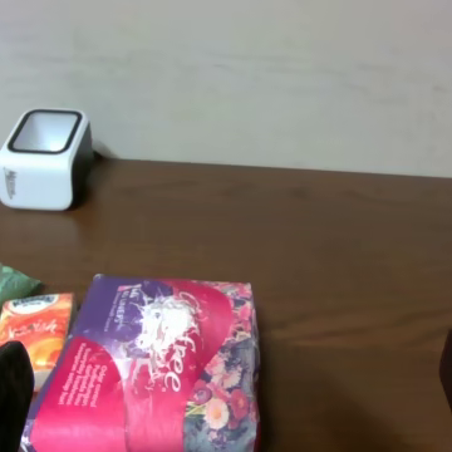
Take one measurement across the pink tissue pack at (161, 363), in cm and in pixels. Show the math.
Actual size ≈ 11.4 cm
Edge pixels: (57, 363), (259, 363)
Size in pixels = 259 − 57 = 202 px
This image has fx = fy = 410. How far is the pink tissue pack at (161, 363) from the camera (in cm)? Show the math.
Depth = focal length × actual size / size in pixels = 410 × 11.4 / 202 = 23.1 cm
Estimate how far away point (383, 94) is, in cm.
53.9
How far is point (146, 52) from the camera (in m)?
0.52
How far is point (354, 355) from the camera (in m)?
0.31
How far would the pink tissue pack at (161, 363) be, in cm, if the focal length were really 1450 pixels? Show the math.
Depth = focal length × actual size / size in pixels = 1450 × 11.4 / 202 = 81.8 cm
